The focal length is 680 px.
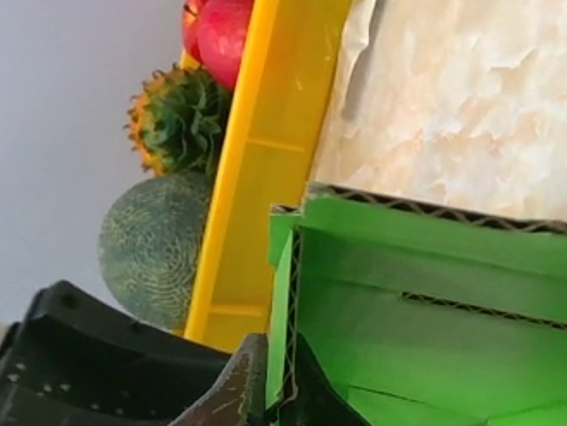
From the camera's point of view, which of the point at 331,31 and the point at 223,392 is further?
the point at 331,31

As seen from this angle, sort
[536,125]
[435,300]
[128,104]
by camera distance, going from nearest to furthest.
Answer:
[435,300] → [536,125] → [128,104]

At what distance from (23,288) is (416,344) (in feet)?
2.203

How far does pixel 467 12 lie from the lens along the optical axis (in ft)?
0.982

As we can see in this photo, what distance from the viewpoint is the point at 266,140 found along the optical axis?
431 millimetres

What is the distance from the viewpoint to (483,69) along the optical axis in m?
0.282

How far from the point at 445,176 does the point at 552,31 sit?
7.8cm

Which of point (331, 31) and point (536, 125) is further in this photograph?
point (331, 31)

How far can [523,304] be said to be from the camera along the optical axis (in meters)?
0.144

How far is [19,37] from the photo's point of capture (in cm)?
67.6

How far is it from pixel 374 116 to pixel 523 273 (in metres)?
0.248

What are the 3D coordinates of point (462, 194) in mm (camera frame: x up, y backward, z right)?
(8, -284, 75)

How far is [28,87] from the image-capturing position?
0.691 metres

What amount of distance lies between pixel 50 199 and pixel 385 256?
653mm

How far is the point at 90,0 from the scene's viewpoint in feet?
2.239

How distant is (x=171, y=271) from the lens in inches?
18.20

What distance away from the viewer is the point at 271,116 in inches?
16.79

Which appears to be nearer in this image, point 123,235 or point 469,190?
point 469,190

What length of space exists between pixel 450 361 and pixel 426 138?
0.539ft

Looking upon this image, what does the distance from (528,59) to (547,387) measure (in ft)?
0.433

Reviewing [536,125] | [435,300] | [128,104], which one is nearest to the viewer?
[435,300]

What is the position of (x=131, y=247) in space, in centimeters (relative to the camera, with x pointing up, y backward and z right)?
(-2.4, -47.0, -10.5)

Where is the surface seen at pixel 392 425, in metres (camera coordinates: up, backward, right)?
(-0.066, -0.207, 0.034)
